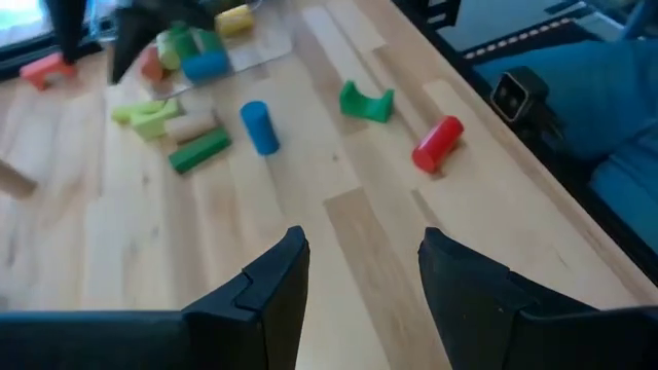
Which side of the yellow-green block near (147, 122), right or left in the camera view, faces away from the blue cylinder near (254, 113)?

Left

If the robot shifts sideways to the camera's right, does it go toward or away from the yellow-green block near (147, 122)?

Away from

